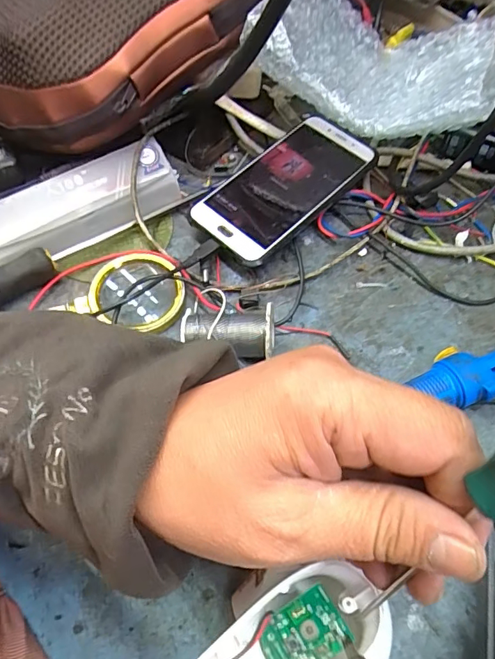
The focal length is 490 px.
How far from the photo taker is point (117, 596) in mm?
273

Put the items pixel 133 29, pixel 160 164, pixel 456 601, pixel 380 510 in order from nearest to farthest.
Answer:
pixel 380 510 → pixel 456 601 → pixel 133 29 → pixel 160 164

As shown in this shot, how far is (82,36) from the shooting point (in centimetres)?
34.5

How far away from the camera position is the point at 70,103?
0.358 metres

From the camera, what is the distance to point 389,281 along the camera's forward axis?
38.0cm

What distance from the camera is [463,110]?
1.020 ft

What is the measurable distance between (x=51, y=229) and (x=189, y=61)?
0.535 feet

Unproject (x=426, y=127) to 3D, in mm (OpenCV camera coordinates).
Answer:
(119, -133, 329)

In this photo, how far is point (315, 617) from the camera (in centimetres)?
21.3

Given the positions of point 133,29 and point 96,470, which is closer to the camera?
point 96,470

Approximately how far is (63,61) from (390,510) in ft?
1.154

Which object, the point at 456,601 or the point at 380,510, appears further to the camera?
the point at 456,601

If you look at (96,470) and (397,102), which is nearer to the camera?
(96,470)

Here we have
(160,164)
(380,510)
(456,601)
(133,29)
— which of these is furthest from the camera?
(160,164)

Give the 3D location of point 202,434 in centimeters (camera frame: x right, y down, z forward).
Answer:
(-1.4, 3.4, 15.7)

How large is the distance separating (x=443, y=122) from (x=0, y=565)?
1.265 ft

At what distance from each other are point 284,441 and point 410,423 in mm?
38

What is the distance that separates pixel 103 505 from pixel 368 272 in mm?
287

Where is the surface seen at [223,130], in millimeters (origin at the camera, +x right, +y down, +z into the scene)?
(-21, -175, 445)

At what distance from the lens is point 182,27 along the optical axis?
365 mm

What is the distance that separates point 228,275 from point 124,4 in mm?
190

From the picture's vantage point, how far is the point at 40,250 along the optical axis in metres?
0.376

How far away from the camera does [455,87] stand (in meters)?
0.318
